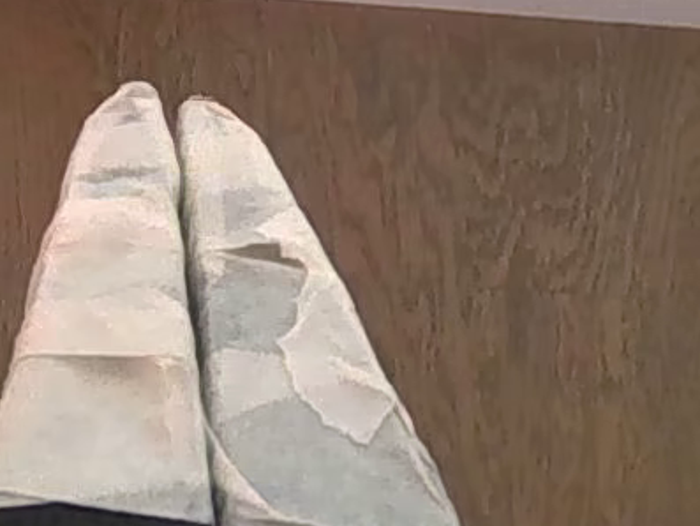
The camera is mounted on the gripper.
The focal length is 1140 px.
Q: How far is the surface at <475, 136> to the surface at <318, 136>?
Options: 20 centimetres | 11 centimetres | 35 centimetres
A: 11 centimetres
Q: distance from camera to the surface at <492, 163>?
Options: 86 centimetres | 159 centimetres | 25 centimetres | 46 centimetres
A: 86 centimetres
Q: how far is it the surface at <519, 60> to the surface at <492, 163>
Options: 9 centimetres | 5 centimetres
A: 9 centimetres
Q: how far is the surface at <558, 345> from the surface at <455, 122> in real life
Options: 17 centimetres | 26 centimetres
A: 17 centimetres
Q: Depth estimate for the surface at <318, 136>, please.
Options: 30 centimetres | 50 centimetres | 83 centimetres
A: 83 centimetres
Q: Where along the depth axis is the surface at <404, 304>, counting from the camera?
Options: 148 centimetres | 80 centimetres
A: 80 centimetres
